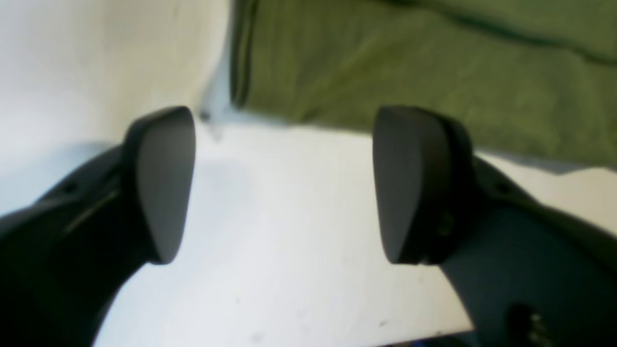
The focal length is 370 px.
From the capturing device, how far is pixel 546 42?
0.195m

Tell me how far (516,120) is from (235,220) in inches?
5.73

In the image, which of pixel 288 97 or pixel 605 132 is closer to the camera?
pixel 288 97

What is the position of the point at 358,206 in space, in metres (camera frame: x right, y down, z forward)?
(0.022, 0.014, 0.164)

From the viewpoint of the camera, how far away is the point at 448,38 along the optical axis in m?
0.172

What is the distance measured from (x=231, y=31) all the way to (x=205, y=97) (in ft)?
0.091

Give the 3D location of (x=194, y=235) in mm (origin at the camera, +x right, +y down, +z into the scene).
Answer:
(-44, 24, 141)

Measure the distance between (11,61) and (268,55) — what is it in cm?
8.9

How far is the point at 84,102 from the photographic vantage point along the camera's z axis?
0.126 metres

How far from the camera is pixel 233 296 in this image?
146 millimetres

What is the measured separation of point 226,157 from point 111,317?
7.1 cm

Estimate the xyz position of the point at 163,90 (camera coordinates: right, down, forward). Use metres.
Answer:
(-0.055, -0.031, 0.134)

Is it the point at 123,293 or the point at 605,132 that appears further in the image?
the point at 605,132

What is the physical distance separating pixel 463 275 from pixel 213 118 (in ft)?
0.335

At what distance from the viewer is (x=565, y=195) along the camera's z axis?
0.709ft

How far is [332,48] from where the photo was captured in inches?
5.84

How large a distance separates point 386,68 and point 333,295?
0.330 feet

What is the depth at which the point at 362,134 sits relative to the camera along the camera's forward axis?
0.534 feet

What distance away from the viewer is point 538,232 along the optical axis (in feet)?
0.209

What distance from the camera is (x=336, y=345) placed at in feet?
0.533

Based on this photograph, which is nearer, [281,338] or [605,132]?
[281,338]
